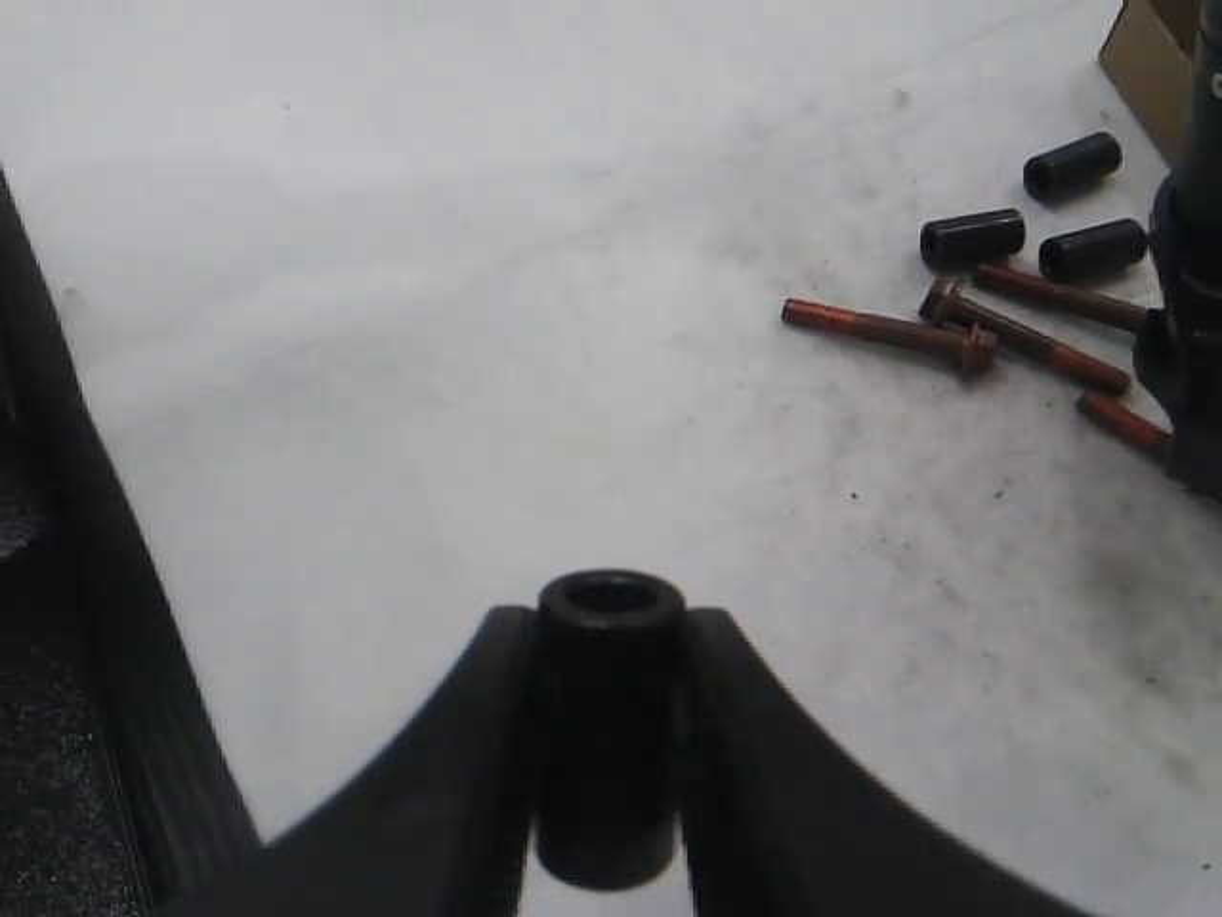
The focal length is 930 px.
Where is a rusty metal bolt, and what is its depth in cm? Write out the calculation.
Position in the image: (974, 348)
Edges: (785, 322), (993, 354)
Span in the image = √((993 - 785)² + (354 - 322)²) = 210 px
True span ≈ 7.3 cm
Depth = focal length · true span / span in the image = 930 · 7.3 / 210 = 32.3 cm
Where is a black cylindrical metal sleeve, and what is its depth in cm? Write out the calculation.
Position in the image: (957, 243)
Edges: (968, 214), (977, 263)
Span in the image = √((977 - 968)² + (263 - 214)²) = 50 px
True span ≈ 1.9 cm
Depth = focal length · true span / span in the image = 930 · 1.9 / 50 = 35.3 cm
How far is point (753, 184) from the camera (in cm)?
38.6
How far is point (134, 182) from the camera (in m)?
0.387
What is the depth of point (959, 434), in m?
0.327
